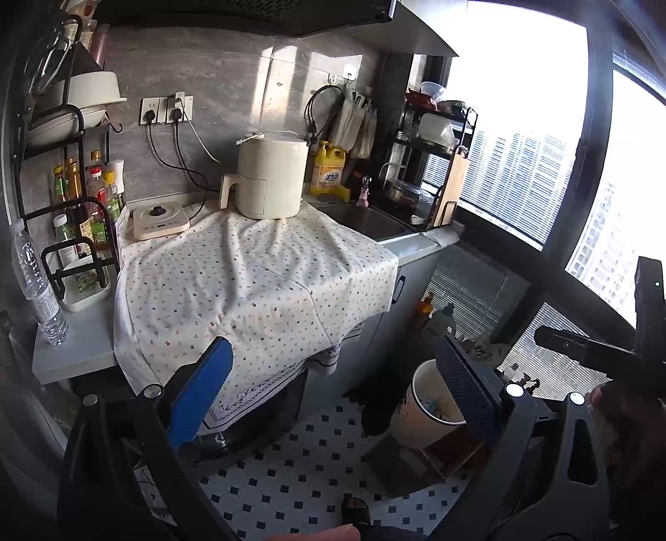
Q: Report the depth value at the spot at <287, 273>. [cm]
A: That's 56.5 cm.
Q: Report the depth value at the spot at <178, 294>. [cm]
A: That's 43.4 cm.
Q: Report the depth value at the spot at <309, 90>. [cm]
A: That's 85.6 cm.
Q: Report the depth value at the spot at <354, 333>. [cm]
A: That's 80.0 cm.
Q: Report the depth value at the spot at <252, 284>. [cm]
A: That's 51.2 cm.
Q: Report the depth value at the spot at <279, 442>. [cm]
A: That's 99.5 cm.
